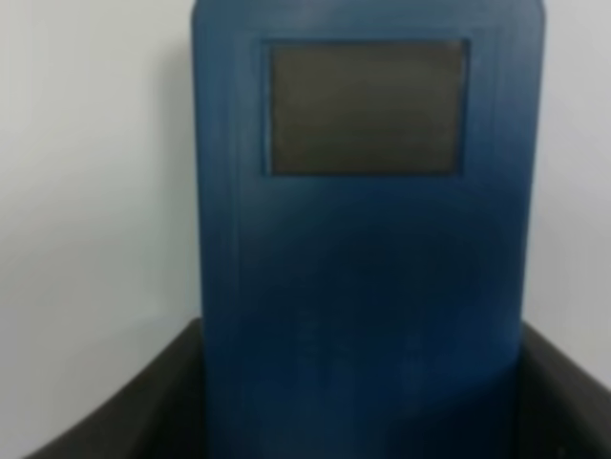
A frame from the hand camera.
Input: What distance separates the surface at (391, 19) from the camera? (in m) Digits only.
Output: 0.086
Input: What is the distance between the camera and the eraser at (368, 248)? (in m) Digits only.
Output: 0.092
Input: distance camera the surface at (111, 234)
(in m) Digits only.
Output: 0.126
